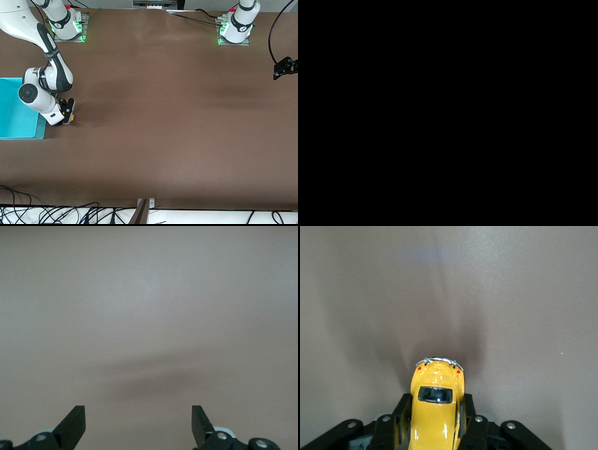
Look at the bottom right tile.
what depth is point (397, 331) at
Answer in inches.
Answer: 6.5
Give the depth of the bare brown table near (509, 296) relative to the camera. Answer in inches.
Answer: 6.2
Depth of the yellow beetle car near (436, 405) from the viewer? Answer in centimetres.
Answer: 13.8
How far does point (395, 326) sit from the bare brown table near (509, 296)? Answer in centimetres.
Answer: 10.6
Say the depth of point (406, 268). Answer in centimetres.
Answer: 15.7
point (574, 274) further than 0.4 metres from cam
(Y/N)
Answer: N
